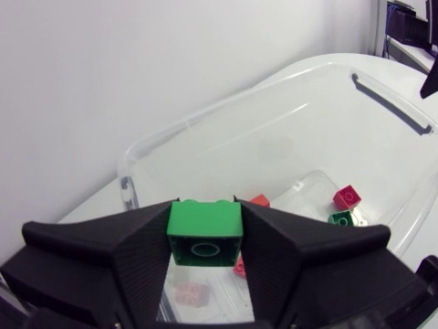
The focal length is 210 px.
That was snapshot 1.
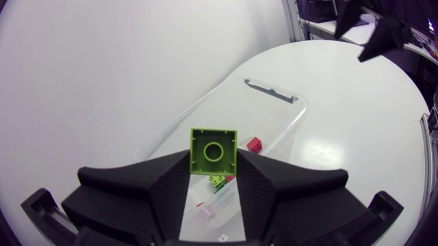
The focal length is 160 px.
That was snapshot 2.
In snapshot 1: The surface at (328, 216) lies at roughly 270mm from the camera.
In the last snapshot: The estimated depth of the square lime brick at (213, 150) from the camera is 104mm.
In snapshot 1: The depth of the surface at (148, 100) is 371mm.
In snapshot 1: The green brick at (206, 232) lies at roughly 80mm from the camera.
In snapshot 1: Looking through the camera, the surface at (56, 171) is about 303mm away.
